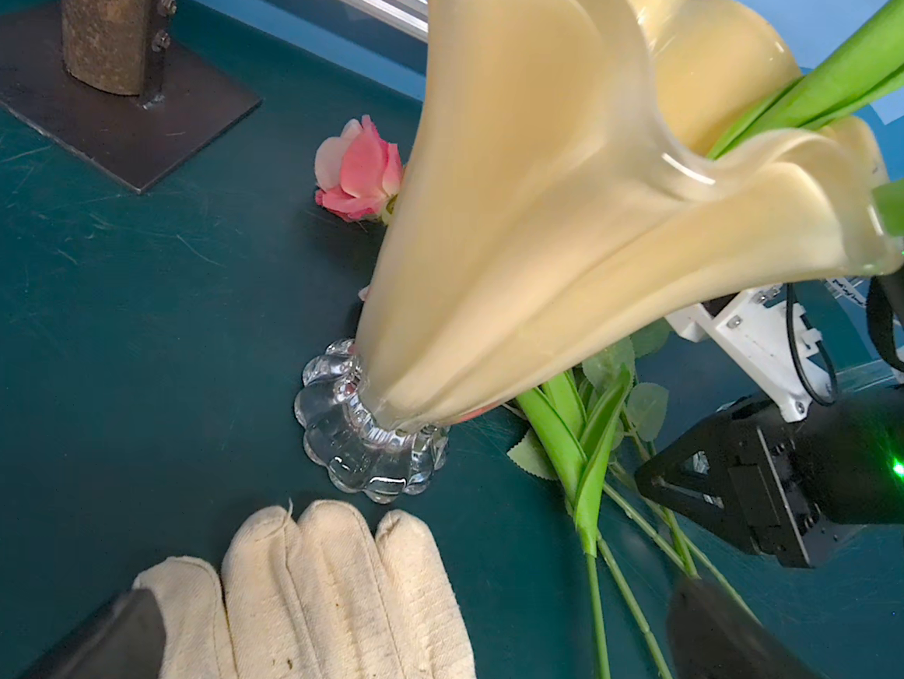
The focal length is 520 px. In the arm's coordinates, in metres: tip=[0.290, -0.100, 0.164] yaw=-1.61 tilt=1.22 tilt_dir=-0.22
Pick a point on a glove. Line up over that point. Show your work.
Glove: at (328, 629)
Spot straight below the gripper: (248, 678)
Error right in the picture ≈ 0.028 m
Error up in the picture ≈ 0.016 m
Picture right, in the arm's axes = (cos(yaw), sin(yaw)) = (cos(-1.61), sin(-1.61)) = (-0.039, -0.999)
Picture up, in the arm's axes = (-sin(yaw), cos(yaw)) = (0.999, -0.039)
Move = error right × picture right + error up × picture up = 0.028 × (-0.039, -0.999) + 0.016 × (0.999, -0.039) = (0.015, -0.029) m
Goal = tip + move = (0.290, -0.100) + (0.015, -0.029) = (0.305, -0.129) m
Distance to move = √(0.015² + (-0.029)²) = 0.033 m
Lined up already (within 0.02 m)? 0.033 ≥ 0.02, so no
